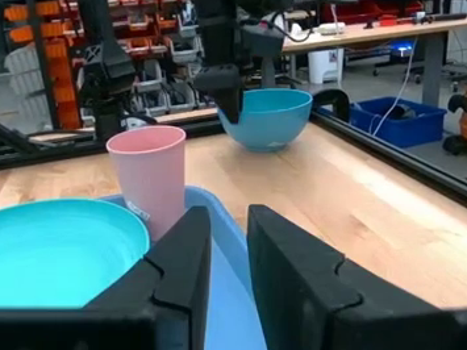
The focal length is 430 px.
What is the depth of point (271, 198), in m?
0.532
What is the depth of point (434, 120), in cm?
265.7
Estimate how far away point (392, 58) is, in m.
3.890
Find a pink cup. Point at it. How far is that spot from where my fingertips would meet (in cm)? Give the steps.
Where the fingertips would meet: pixel (226, 220), depth: about 10.9 cm
Pink cup: pixel (140, 167), depth: about 42.4 cm
Ahead = object depth - fingertip depth = 42.4 - 10.9 = 31.5 cm
Right of the fingertips: about -5.5 cm
Down from the fingertips: about 0.1 cm
Total distance = sqrt(ahead^2 + right^2 + down^2) = sqrt(31.5^2 + (-5.5)^2 + 0.1^2) = 32.0 cm
